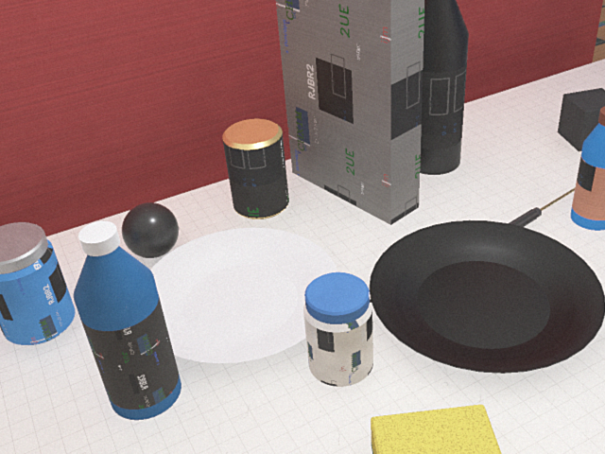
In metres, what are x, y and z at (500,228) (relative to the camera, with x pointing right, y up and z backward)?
(0.231, -0.002, -0.815)

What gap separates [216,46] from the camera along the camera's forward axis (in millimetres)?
979

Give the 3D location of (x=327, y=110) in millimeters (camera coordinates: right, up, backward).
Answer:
(31, 144, -867)

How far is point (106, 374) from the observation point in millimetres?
627

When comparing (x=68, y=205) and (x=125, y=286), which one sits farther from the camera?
(x=68, y=205)

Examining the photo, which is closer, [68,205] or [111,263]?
[111,263]

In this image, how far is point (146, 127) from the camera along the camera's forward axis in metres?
0.991

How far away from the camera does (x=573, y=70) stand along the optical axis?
1.200 m

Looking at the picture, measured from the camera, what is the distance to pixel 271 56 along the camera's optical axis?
1.025 metres

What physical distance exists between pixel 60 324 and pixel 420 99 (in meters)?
0.468

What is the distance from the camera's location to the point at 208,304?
30.46 inches

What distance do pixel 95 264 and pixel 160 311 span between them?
7.7cm

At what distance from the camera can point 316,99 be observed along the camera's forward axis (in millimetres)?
875

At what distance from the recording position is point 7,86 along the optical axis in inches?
34.62

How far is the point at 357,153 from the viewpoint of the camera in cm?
86.0

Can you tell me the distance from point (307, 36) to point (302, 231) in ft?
0.773

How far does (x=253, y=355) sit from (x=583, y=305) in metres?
0.338

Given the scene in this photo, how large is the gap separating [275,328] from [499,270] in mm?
260

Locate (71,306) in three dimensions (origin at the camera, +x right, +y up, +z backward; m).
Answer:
(-0.249, -0.086, -0.763)

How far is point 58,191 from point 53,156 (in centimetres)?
5.4
